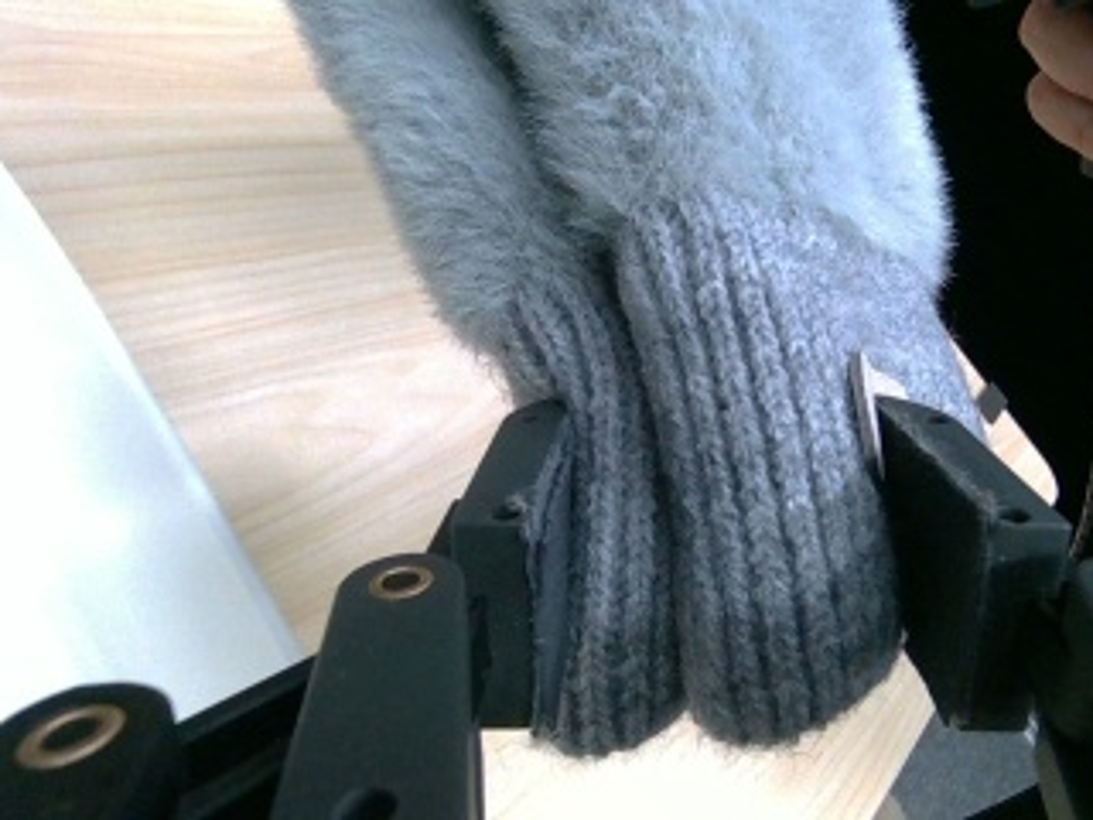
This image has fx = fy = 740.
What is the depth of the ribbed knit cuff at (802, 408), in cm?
9.0
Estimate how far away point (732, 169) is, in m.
0.095
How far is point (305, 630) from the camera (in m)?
0.224
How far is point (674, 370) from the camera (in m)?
0.089
